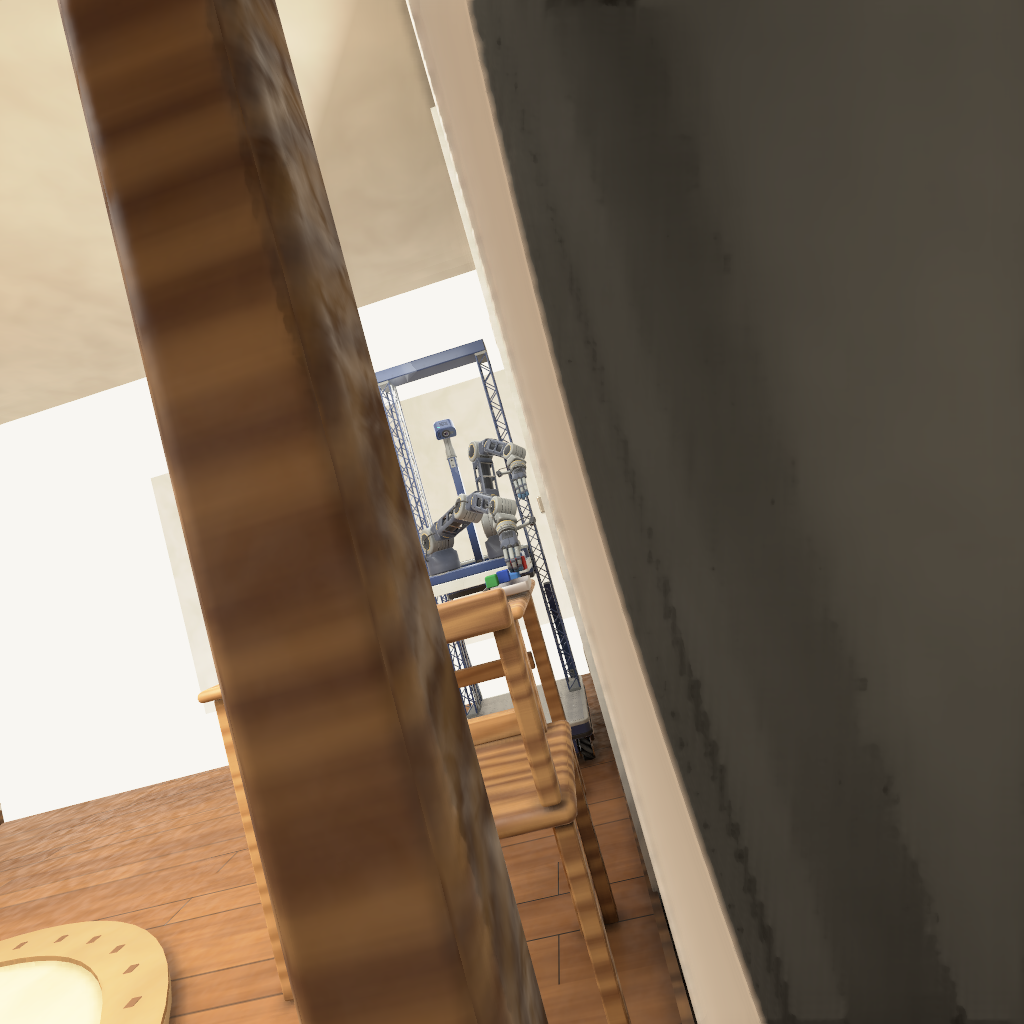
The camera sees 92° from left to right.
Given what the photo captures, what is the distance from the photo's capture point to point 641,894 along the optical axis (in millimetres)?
1233

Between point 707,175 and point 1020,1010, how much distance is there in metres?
0.255

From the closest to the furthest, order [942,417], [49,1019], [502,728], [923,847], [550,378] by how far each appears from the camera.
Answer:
[550,378], [942,417], [923,847], [502,728], [49,1019]

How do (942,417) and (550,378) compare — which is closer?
(550,378)

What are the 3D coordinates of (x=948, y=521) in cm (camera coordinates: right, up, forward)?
(9.4, -0.2, 10.5)

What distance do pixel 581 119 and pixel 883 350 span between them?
10.72 inches

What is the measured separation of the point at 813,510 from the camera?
0.519ft

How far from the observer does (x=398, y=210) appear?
2.623 meters

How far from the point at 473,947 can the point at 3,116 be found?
2.750 m

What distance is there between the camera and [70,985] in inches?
56.54

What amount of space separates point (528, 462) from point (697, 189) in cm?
521.4

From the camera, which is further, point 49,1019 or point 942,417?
point 49,1019

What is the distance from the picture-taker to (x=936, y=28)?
0.261ft

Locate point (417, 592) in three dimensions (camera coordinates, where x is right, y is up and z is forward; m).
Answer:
(-0.043, -0.037, 0.223)

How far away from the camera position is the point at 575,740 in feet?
6.458

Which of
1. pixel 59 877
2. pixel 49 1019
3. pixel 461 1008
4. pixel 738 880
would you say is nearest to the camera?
pixel 461 1008

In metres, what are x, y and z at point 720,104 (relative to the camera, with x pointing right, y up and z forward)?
(0.062, 0.121, 0.146)

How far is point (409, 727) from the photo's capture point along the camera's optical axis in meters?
0.185

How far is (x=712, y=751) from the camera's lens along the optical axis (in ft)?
1.461

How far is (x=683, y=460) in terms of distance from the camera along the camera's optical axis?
11.12 inches

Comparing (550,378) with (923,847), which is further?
(923,847)

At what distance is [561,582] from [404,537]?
16.896 feet

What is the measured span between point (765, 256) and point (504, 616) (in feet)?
2.474
